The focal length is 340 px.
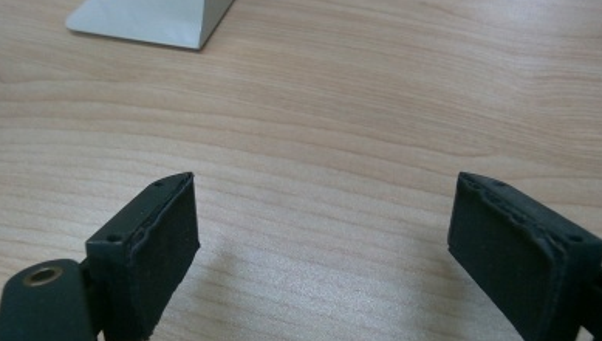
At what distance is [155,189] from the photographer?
0.264 ft

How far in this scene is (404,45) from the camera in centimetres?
16.1

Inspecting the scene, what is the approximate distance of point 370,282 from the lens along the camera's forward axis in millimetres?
106

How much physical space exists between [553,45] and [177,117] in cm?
17.5

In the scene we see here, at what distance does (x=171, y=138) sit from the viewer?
0.450ft

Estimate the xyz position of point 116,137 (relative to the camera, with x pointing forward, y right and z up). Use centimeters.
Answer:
(13.8, -7.7, 1.4)

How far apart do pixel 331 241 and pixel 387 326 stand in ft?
0.100

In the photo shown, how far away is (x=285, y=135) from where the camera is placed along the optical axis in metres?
0.136

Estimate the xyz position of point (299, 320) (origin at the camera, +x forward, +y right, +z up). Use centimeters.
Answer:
(10.1, -0.1, -4.5)

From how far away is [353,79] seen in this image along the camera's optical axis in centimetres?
15.1

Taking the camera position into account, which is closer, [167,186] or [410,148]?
[167,186]

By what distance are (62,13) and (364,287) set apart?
214mm

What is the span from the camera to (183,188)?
0.084 m

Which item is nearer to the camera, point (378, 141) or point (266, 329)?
point (266, 329)

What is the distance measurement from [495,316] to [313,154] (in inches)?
3.12

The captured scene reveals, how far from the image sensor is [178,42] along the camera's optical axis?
16.4 centimetres

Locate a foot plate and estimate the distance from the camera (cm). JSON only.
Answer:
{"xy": [160, 10], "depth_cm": 17.8}

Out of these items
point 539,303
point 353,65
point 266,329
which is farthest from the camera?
point 353,65
